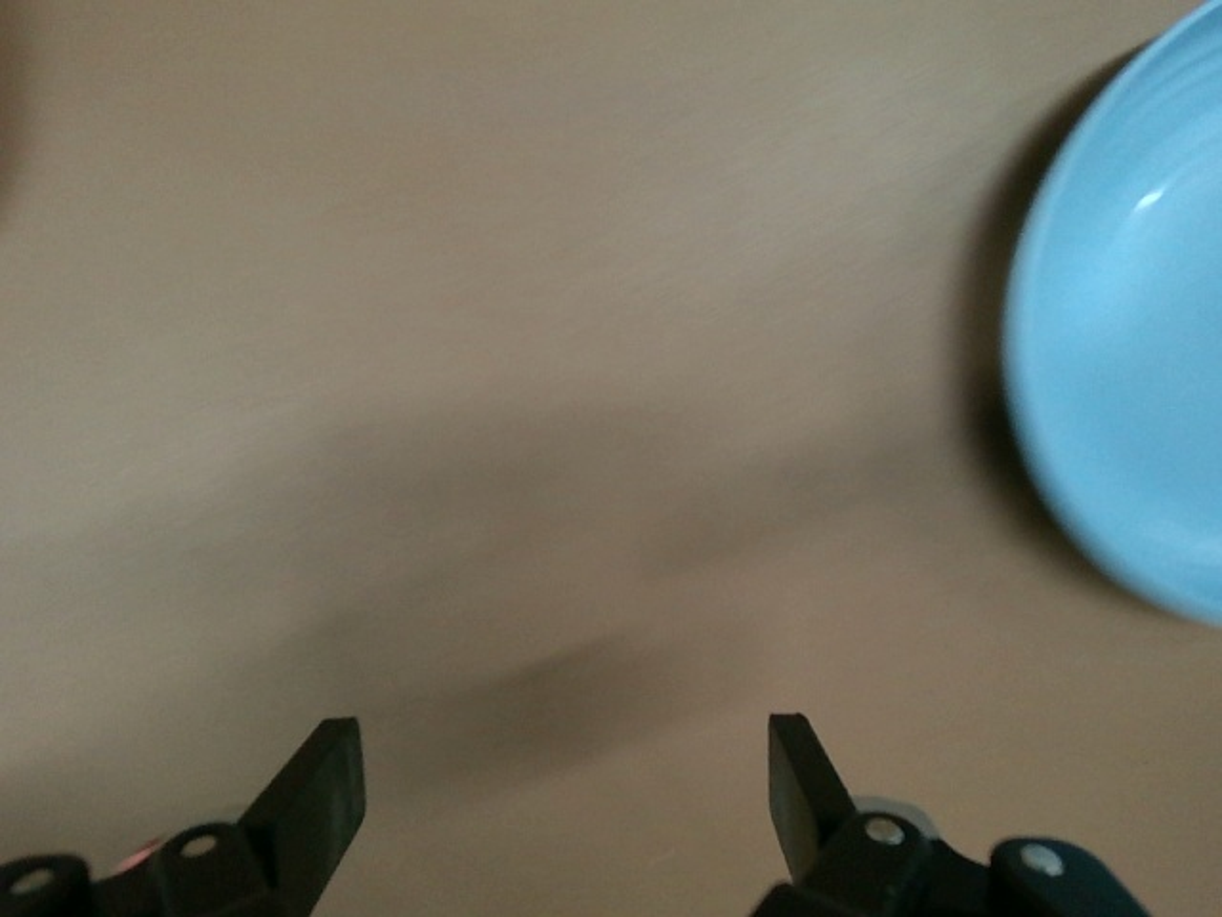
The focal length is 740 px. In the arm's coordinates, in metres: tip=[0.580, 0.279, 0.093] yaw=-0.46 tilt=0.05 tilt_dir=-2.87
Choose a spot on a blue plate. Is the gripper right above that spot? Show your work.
Blue plate: pixel (1114, 310)
Where the gripper would land: (593, 589)
Offset right in the image ≈ 0.170 m
Offset up in the image ≈ 0.094 m
Image right, in the arm's axes = (cos(yaw), sin(yaw)) = (cos(-0.46), sin(-0.46)) = (0.896, -0.444)
Image up, in the arm's axes = (-sin(yaw), cos(yaw)) = (0.444, 0.896)
Move = offset right × image right + offset up × image up = 0.170 × (0.896, -0.444) + 0.094 × (0.444, 0.896) = (0.194, 0.009) m
New position = tip + move = (0.580, 0.279) + (0.194, 0.009) = (0.774, 0.288) m
Distance to move = √(0.194² + 0.009²) = 0.194 m
Lined up (within 0.02 m)? 0.194 ≥ 0.02, so no
